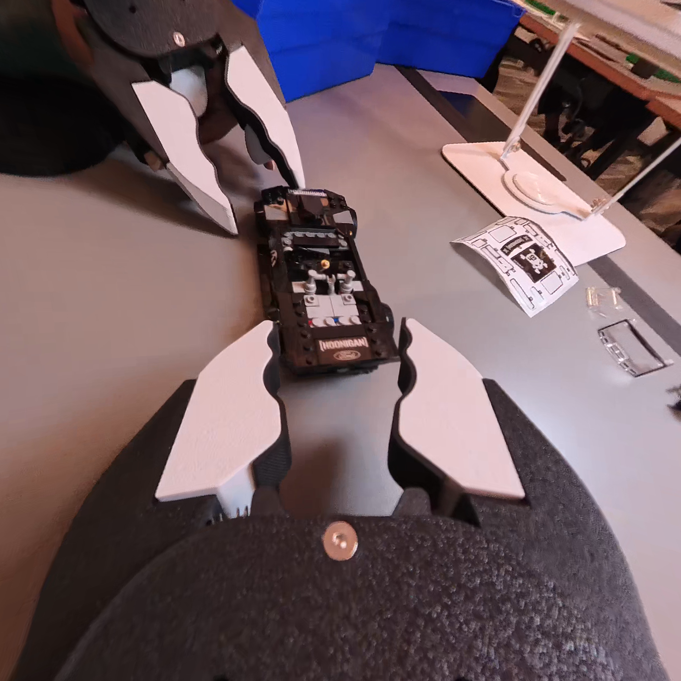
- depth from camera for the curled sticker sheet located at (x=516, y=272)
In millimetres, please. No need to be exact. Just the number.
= 263
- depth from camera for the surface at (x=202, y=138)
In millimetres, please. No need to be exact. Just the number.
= 238
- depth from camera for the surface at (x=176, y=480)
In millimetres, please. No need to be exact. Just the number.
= 63
